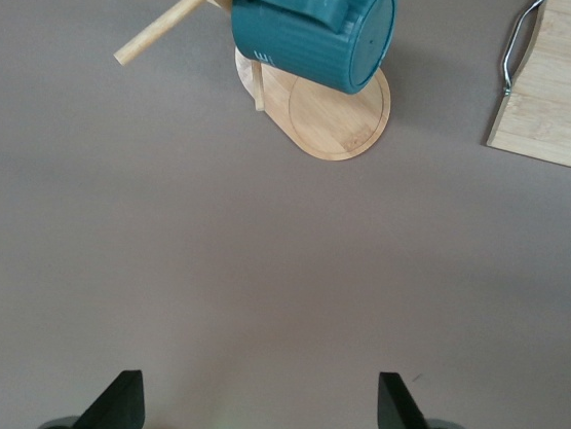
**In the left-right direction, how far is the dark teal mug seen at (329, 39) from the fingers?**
Right by 1.5 inches.

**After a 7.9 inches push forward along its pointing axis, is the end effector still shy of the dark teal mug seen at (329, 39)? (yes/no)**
No.

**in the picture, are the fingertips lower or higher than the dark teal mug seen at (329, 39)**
Lower.

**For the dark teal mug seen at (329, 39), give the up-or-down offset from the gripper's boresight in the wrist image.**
Up by 7.4 inches.

